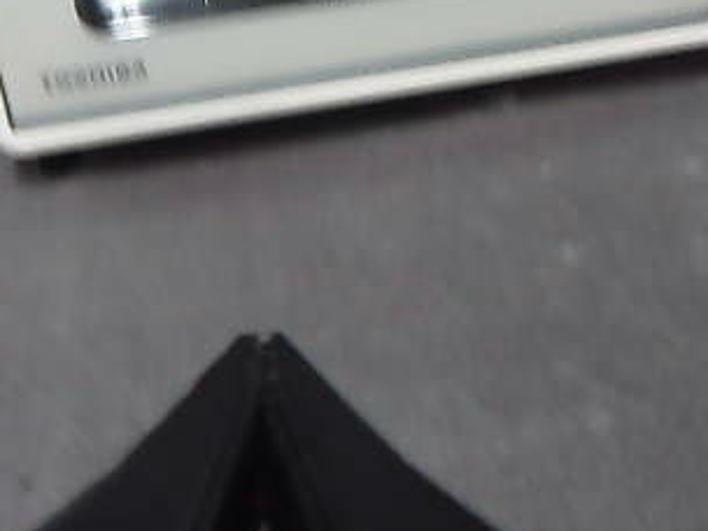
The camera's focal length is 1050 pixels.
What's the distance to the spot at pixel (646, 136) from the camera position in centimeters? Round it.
45
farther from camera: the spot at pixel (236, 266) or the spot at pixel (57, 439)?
spot at pixel (236, 266)
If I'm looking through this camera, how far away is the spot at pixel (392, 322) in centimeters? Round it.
36
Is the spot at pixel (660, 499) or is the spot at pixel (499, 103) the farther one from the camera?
spot at pixel (499, 103)
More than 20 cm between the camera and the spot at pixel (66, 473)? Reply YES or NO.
YES
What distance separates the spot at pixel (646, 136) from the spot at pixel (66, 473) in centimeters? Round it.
27
